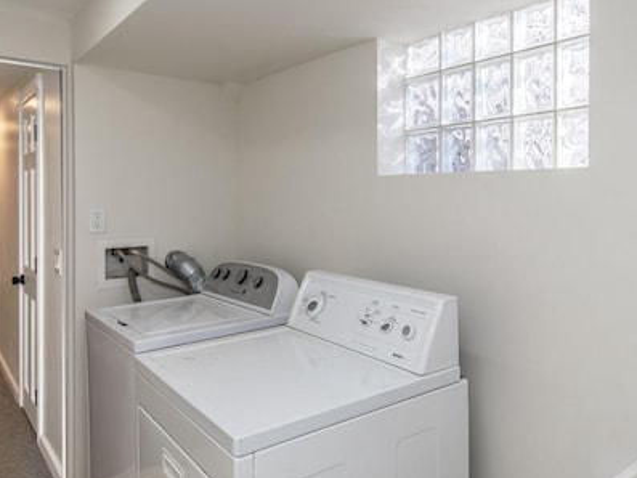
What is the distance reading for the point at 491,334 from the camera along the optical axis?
158 cm

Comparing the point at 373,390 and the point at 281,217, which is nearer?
the point at 373,390

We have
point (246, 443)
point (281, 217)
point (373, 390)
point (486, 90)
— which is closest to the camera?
point (246, 443)

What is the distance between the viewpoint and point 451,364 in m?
1.50

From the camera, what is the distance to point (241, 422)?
121 cm

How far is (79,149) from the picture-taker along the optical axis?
7.92 ft

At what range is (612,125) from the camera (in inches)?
49.0

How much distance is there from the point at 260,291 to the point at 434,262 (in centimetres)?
74

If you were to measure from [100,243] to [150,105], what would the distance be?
662mm

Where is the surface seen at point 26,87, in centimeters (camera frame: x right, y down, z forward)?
(-157, -82, 313)

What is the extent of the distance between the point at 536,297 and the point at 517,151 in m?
0.44

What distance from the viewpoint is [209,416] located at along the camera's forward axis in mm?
1257

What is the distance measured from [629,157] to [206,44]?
1.51 m

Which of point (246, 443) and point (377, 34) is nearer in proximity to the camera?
point (246, 443)

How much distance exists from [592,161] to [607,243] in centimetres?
20

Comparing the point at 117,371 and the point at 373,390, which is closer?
the point at 373,390

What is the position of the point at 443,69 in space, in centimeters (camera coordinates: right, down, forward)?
(43, -58, 182)

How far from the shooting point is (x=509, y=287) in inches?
60.1

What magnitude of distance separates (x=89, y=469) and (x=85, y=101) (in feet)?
5.12

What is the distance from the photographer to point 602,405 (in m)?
1.31

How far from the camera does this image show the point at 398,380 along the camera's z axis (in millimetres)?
1423

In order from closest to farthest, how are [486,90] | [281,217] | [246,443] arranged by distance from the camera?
[246,443], [486,90], [281,217]

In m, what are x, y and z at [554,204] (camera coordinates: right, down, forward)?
(0.62, -0.09, 1.39)
